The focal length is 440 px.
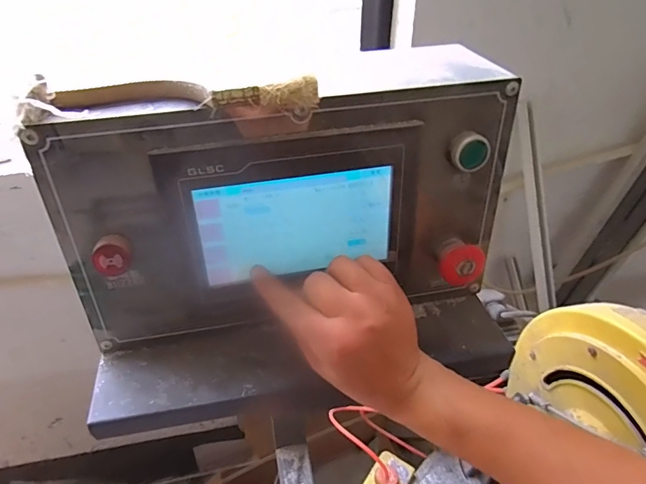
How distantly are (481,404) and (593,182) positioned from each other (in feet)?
2.69

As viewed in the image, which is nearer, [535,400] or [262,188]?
[262,188]

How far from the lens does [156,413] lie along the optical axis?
334 millimetres

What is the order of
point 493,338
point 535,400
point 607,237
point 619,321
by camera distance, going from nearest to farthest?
point 493,338 < point 619,321 < point 535,400 < point 607,237

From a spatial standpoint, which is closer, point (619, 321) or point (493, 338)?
point (493, 338)

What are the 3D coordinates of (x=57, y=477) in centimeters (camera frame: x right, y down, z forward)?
(-78.8, 69.7, 123.9)

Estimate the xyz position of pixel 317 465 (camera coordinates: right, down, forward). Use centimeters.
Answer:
(-1.9, 66.6, 130.3)

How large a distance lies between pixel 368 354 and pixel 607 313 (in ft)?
1.05

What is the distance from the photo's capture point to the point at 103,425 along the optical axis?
0.33 meters

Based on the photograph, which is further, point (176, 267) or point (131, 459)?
point (131, 459)

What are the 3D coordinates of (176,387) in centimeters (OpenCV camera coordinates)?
(-12.1, 12.0, 35.1)

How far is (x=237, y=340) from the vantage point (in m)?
0.39

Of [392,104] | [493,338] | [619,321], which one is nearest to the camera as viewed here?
[392,104]

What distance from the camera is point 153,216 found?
32.1 centimetres

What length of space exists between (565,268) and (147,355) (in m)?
0.96

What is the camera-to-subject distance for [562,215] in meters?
0.99

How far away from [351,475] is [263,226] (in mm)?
1183

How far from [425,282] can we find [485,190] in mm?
97

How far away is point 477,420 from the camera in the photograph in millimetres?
314

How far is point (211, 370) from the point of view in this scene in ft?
1.20

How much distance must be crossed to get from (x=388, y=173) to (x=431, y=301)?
150mm

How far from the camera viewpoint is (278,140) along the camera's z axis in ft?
1.03

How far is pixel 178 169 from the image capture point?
301mm
